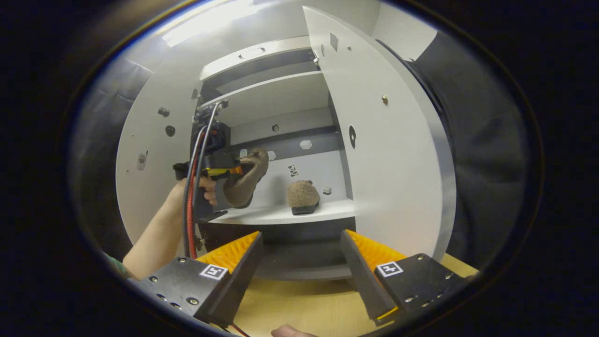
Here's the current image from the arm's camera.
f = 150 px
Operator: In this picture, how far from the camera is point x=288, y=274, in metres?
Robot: 0.304 metres.
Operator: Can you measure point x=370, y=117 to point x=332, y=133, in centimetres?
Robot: 48.3 centimetres.
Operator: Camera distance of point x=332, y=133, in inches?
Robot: 23.8 inches.
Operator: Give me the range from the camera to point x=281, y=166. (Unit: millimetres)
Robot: 631 millimetres.
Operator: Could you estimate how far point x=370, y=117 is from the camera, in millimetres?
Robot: 139 millimetres.
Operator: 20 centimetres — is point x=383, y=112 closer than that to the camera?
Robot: Yep.
